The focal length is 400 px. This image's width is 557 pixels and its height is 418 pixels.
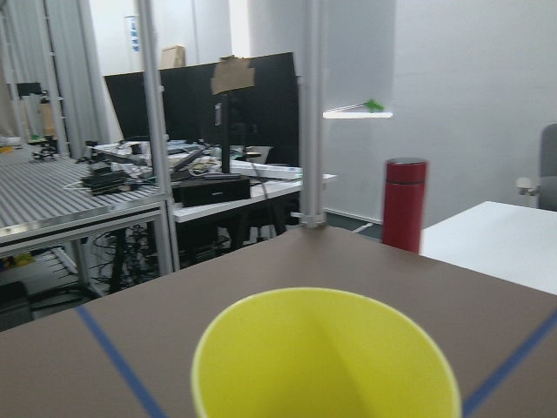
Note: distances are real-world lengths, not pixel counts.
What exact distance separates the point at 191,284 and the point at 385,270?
0.895 ft

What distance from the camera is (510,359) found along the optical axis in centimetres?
39.0

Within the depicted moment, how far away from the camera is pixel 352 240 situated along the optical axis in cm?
69.2

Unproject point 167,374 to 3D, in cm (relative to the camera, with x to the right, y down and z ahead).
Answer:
(-10.4, 15.5, 38.0)

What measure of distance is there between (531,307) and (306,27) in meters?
0.517

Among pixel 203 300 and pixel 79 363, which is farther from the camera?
pixel 203 300

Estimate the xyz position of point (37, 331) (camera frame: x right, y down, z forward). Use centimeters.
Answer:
(-26.9, 13.5, 45.1)

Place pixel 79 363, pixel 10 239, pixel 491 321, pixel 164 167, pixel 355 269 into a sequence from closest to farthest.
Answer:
pixel 79 363 → pixel 491 321 → pixel 355 269 → pixel 10 239 → pixel 164 167

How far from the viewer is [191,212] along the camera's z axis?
1.306 meters

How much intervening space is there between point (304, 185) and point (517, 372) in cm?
45.2

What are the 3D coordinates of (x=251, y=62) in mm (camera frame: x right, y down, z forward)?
(-96, -538, 1465)

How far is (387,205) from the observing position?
0.663 metres

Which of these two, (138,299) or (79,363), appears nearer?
(79,363)

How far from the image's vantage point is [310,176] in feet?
2.385

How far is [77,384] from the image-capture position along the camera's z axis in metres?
0.371

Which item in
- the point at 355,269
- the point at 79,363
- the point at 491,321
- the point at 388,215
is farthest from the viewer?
the point at 388,215

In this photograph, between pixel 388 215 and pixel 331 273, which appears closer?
pixel 331 273

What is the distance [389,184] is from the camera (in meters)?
0.650

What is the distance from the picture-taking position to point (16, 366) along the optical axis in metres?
0.396

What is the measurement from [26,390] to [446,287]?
0.477 meters

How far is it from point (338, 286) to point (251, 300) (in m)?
0.391

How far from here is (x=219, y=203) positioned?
54.82 inches

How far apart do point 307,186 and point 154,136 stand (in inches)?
20.03
